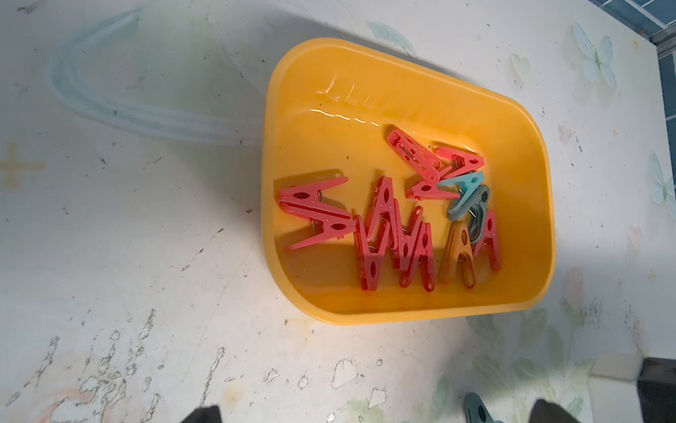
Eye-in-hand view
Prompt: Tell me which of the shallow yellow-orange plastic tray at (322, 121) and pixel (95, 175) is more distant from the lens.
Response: The shallow yellow-orange plastic tray at (322, 121)

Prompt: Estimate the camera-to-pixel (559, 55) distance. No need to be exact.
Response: Around 424 mm

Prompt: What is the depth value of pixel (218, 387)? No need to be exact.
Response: Around 219 mm

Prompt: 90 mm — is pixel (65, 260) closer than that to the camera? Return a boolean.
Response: False

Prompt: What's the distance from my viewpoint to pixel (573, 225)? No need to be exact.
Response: Around 387 mm

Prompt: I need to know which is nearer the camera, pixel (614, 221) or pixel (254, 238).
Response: Pixel (254, 238)

